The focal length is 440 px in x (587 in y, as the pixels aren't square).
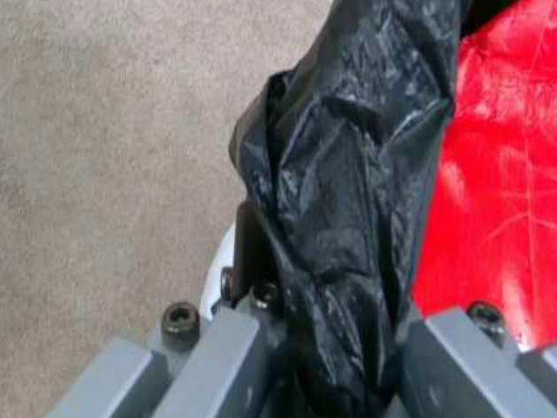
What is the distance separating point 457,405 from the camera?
0.08 metres

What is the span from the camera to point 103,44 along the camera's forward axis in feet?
1.64

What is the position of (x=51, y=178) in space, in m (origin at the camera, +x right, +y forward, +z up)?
(-0.235, 0.438, 0.024)

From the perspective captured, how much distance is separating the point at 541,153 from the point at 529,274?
1.19 inches

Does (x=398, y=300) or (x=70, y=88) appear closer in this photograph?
(x=398, y=300)

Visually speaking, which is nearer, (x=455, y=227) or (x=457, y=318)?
(x=457, y=318)

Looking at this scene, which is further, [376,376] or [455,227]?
[455,227]

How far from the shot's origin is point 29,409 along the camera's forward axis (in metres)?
0.38

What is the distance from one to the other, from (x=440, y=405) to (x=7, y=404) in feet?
1.36

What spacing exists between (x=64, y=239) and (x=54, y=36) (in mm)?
179

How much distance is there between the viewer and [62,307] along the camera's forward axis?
41.5 centimetres

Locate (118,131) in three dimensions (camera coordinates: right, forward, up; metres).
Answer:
(-0.181, 0.481, 0.066)

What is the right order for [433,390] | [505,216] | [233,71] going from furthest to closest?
[233,71] → [505,216] → [433,390]

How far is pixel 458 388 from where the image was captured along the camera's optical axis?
3.01 inches

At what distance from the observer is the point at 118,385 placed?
7.3 cm

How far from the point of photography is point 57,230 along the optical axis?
42.9 centimetres

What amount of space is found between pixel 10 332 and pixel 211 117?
28.0 cm

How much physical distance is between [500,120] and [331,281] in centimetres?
8.6

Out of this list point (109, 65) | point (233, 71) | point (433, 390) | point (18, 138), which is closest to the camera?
point (433, 390)

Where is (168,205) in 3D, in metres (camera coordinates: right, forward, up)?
(-0.125, 0.487, 0.003)

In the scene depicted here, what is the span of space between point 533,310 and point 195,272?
15.54 inches

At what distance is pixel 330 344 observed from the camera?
86mm

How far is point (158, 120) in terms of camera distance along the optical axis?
0.51 m
